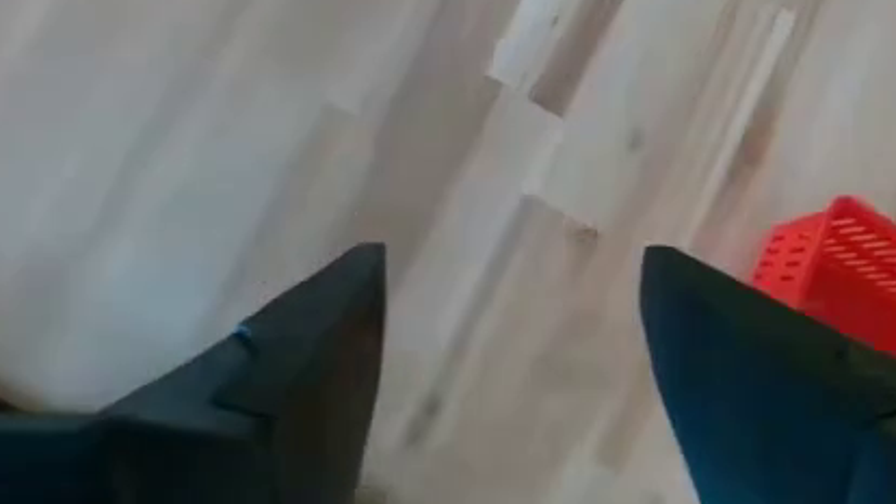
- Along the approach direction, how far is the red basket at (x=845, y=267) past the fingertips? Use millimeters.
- 220 mm.
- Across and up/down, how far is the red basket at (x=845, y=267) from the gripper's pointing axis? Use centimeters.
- Right by 18.4 cm, down by 11.9 cm.
